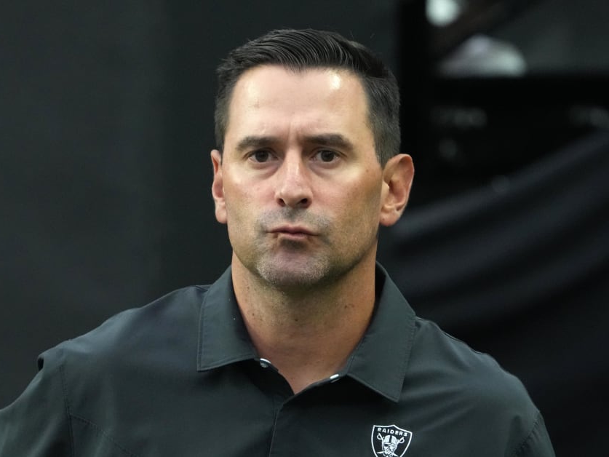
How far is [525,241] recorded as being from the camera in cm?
886

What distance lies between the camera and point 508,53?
37.6 ft

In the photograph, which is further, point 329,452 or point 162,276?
point 162,276

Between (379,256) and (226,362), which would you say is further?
(379,256)

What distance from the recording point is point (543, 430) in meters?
5.32

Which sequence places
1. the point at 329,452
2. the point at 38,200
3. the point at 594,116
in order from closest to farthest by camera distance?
the point at 329,452
the point at 38,200
the point at 594,116

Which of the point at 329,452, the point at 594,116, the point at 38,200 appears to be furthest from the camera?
the point at 594,116

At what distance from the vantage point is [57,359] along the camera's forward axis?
517cm

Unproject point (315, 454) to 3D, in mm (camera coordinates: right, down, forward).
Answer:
(21, 440, 4937)

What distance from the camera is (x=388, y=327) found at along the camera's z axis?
539cm

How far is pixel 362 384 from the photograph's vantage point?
200 inches

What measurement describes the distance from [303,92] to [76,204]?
2553mm

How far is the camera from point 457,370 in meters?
5.30

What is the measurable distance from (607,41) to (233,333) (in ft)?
21.8

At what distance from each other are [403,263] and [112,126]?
63.4 inches

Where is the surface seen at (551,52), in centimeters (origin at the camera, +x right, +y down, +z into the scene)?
(113, -80, 1161)

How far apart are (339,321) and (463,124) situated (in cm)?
557

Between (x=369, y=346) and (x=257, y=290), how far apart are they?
0.26 m

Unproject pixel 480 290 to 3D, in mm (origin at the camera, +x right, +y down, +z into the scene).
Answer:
(616, 218, 8873)

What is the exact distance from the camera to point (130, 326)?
5325 millimetres

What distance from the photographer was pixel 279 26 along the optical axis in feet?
26.1

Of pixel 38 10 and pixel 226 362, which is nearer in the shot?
pixel 226 362

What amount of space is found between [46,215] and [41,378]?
2.44 metres
